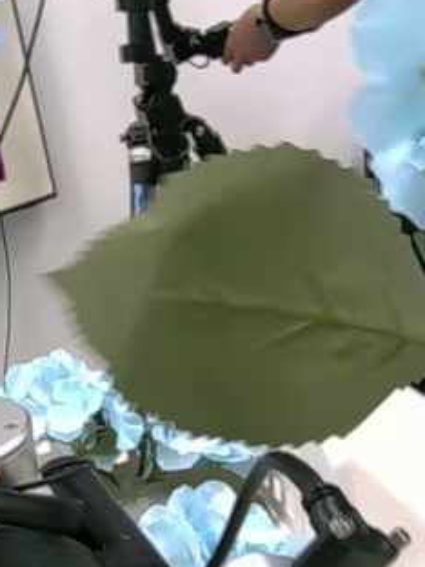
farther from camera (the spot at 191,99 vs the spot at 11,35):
the spot at 191,99
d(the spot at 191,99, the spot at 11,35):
0.55 meters
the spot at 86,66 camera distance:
1.98 meters
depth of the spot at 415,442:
0.73 meters
